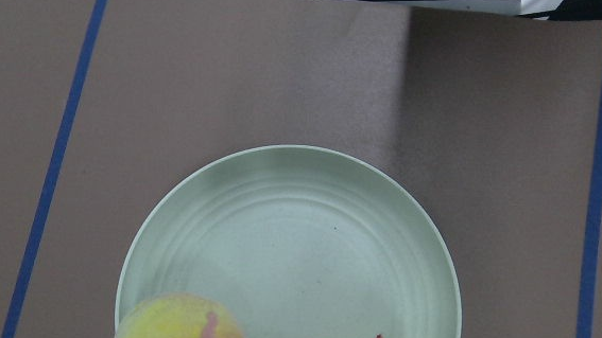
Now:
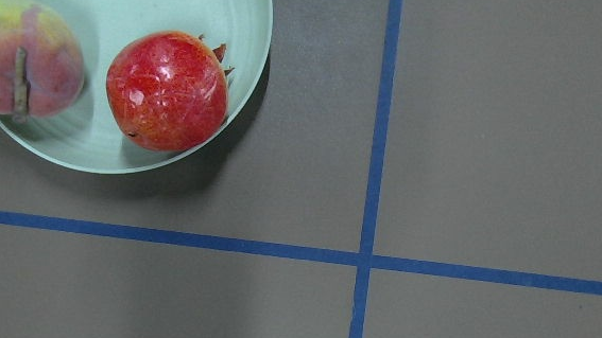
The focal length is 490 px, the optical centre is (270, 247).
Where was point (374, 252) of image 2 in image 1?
out of view
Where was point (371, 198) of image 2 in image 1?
out of view
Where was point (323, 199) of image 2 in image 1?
out of view
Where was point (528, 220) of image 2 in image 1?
out of view
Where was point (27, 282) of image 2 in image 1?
out of view
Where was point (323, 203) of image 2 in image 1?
out of view
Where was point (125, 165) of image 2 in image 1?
out of view
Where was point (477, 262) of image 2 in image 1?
out of view
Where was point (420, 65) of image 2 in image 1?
out of view
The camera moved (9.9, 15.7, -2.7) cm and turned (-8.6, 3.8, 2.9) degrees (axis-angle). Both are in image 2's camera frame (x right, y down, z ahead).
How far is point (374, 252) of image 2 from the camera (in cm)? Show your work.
Match in image 1: out of view, so can't triangulate
Estimated depth ≈ 37.4 cm
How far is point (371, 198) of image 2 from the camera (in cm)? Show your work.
Match in image 1: out of view, so can't triangulate
Estimated depth ≈ 37.4 cm
